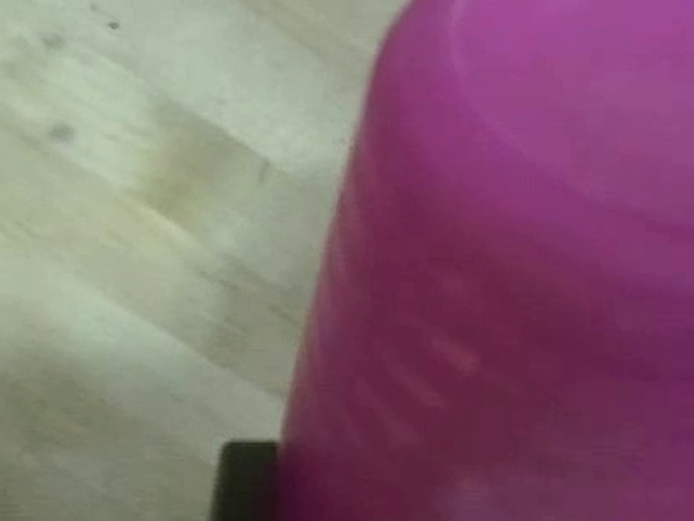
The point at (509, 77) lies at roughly 123 mm from the camera.
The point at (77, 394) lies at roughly 286 mm from the camera.
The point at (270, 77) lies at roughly 253 mm from the camera.
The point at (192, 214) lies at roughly 266 mm from the camera.
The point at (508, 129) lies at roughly 118 mm from the camera.
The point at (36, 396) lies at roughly 287 mm from the camera.
